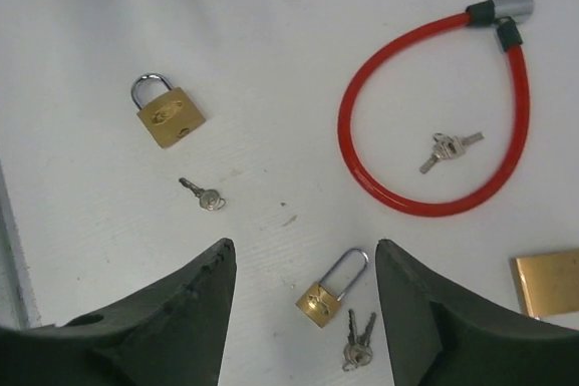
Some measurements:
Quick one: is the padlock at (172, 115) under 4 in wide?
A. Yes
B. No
A
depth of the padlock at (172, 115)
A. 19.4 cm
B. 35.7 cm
B
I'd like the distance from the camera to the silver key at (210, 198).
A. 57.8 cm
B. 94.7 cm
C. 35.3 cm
C
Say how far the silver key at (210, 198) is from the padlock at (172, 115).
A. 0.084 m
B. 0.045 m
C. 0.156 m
A
